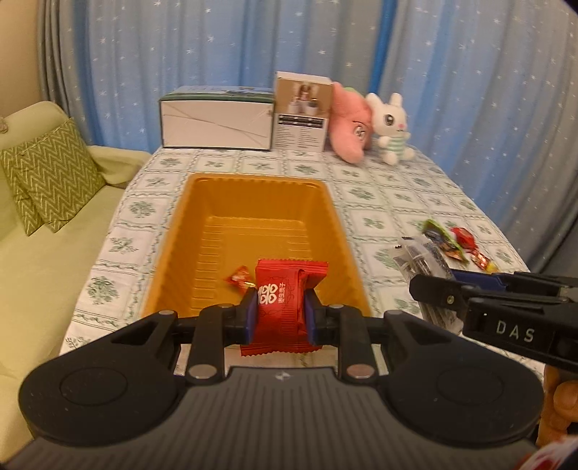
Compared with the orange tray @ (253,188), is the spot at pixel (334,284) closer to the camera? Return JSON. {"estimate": true}
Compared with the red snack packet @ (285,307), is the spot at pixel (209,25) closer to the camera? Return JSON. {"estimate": false}
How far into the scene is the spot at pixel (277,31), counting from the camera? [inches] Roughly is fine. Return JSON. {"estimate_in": 28}
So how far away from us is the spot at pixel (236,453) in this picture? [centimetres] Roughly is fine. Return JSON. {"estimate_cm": 4}
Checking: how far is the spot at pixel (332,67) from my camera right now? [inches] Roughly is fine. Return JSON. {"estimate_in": 30}
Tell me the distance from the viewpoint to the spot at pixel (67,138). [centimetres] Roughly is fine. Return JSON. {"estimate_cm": 83}
